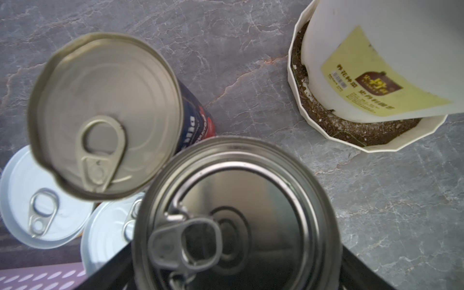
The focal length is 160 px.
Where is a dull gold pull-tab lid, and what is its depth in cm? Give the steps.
Location: (97, 166)
Edge pixels: (75, 147), (120, 160)
Size in the image = √((120 − 75)² + (160 − 147)²) = 47 px
True size ≈ 2.2 cm
Depth = focal length × true size ÷ size in the image = 160 × 2.2 ÷ 47 = 7.5 cm
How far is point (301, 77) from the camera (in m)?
0.172
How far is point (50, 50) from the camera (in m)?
0.189
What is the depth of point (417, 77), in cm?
8.1
